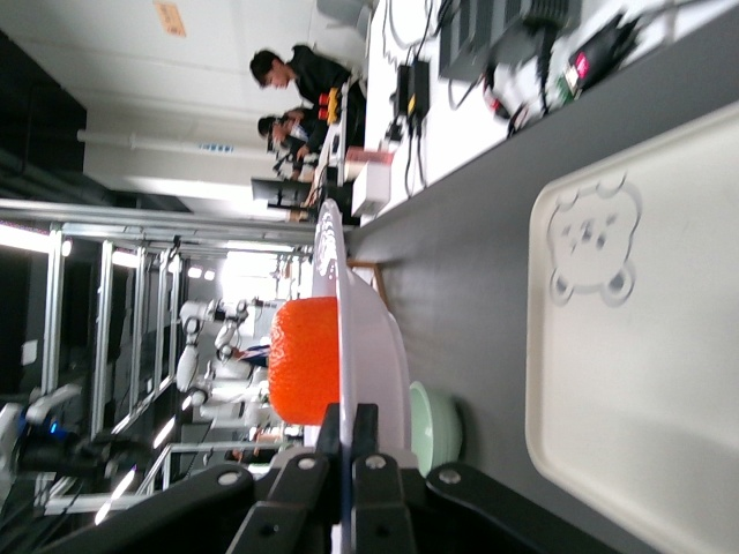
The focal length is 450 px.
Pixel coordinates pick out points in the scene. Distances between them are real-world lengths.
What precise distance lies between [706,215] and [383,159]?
3.019 feet

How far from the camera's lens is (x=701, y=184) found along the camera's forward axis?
281mm

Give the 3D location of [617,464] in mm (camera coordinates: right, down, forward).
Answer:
(181, 138, 328)

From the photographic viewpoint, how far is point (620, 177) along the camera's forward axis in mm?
348

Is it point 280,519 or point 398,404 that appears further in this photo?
point 398,404

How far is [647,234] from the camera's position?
320 mm

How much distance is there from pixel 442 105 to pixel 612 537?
0.683 meters

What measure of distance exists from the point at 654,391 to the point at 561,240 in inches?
6.33

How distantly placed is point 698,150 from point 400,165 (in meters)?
0.796

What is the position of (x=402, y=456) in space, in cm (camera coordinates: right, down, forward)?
(0.9, 5.4, 13.5)

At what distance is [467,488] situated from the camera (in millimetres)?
104

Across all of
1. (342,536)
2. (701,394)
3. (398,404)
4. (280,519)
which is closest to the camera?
(280,519)

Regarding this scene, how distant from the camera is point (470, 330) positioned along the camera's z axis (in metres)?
0.605

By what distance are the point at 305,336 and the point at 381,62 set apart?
1292 millimetres

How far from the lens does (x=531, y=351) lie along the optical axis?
0.439 m

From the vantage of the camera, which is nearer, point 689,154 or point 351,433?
point 351,433

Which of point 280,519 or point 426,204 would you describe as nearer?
point 280,519

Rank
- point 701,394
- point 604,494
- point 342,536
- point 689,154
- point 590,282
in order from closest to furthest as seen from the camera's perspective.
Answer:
1. point 342,536
2. point 701,394
3. point 689,154
4. point 604,494
5. point 590,282

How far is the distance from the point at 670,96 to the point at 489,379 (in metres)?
0.349

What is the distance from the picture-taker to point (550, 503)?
40.9cm

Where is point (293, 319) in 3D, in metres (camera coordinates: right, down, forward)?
(-0.036, 0.018, 0.204)

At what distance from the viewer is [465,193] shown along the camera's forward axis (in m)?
0.649

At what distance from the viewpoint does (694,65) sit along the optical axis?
295 mm
